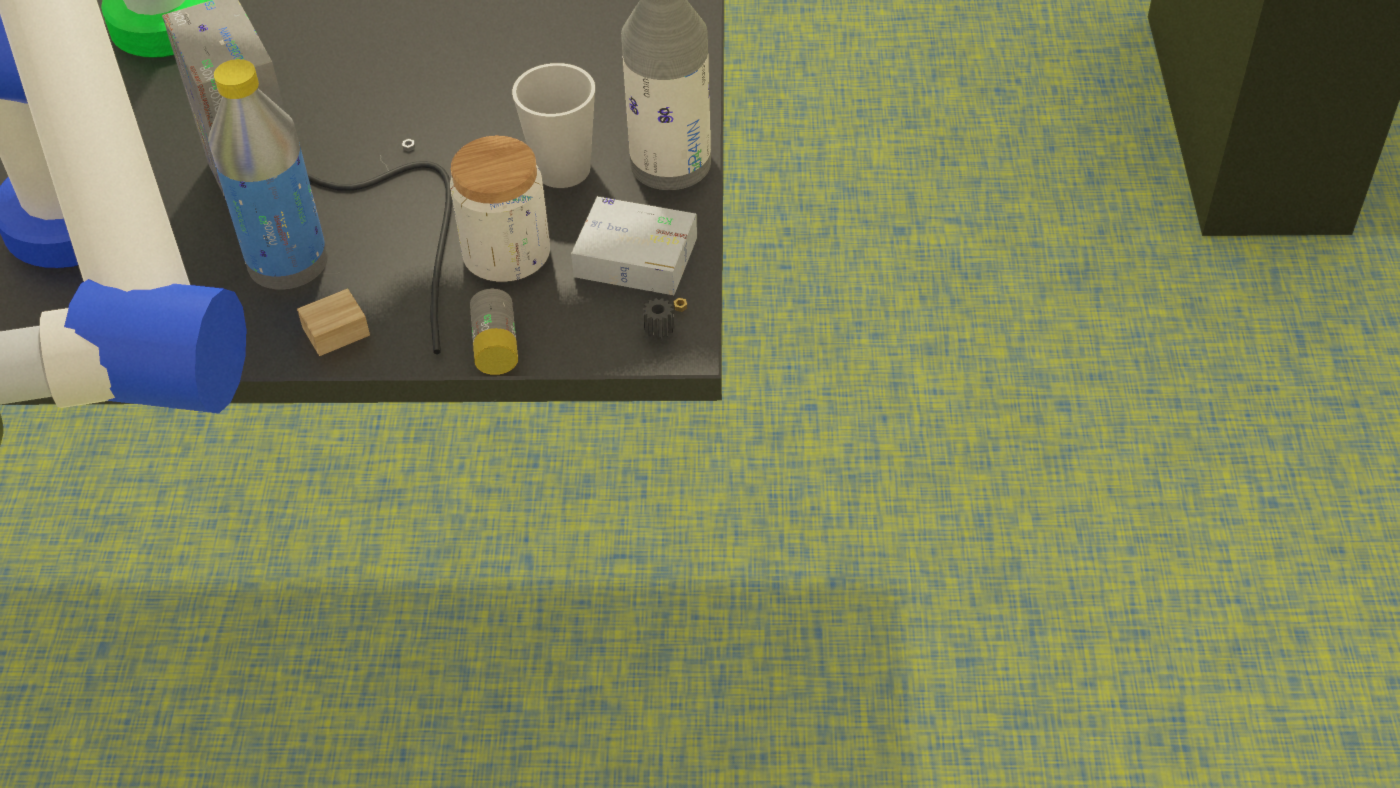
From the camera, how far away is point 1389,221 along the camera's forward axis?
2.441m

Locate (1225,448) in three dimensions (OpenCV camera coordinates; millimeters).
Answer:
(651, 68, 2185)

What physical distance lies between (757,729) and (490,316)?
2.514 feet

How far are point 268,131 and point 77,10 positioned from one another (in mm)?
156

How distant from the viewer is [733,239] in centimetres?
244.9

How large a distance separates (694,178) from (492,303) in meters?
0.229

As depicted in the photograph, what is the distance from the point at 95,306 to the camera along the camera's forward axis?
3.893ft

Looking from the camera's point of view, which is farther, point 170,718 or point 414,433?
point 414,433

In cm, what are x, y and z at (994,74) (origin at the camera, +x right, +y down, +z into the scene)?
(44.6, -48.3, 267.0)

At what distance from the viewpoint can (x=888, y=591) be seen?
2.058 meters

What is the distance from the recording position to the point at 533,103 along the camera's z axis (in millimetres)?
1474

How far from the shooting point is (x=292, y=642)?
6.667 ft

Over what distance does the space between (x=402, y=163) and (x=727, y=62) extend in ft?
4.148

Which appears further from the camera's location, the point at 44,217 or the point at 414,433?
the point at 414,433

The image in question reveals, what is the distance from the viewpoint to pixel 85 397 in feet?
3.929

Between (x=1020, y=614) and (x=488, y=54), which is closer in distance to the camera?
(x=488, y=54)

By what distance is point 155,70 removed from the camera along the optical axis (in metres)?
1.607
